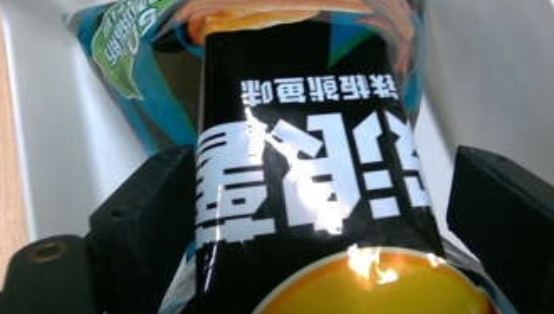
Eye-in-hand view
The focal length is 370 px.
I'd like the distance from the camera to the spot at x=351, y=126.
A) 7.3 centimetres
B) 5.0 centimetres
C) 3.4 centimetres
A
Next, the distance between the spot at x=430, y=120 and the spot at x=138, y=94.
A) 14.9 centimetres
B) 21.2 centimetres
A
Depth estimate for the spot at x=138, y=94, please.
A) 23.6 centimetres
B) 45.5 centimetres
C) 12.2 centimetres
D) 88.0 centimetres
C
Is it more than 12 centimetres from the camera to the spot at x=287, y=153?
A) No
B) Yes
A
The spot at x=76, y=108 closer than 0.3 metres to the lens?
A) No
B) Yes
B
